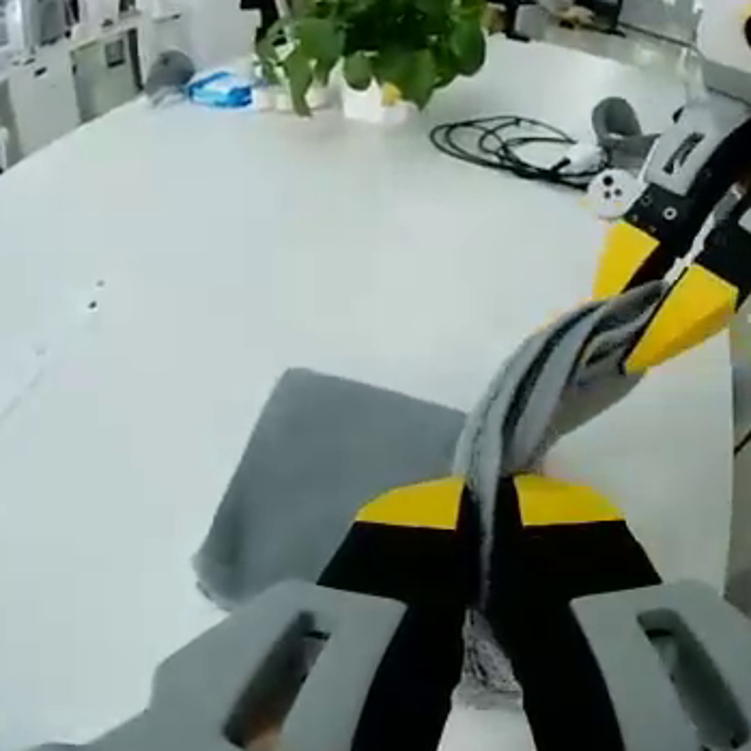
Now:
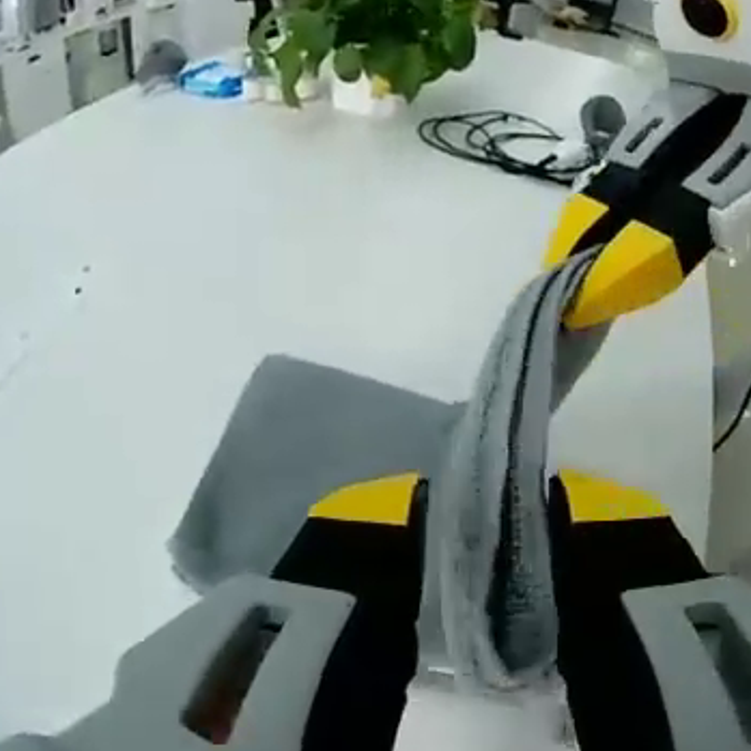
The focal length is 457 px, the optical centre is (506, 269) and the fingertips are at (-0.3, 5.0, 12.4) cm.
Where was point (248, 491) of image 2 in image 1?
[272, 504]
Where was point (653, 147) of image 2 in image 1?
[695, 170]
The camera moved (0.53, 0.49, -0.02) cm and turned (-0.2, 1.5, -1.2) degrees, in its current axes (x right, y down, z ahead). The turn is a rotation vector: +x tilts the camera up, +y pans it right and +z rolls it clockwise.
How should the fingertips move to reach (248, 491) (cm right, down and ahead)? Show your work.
Match in image 1: (272, 504)
Lens distortion: too large to triangulate
Depth by eye ≈ 22.8 cm
Right of the camera ≈ -16.2 cm
Down from the camera ≈ 13.9 cm
Offset = (right, down, depth) - fingertips = (-16.2, 13.9, 22.8) - (-0.3, 5.0, 12.4) = (-15.9, 8.9, 10.4) cm
Would closing now pinch that exact spot? no
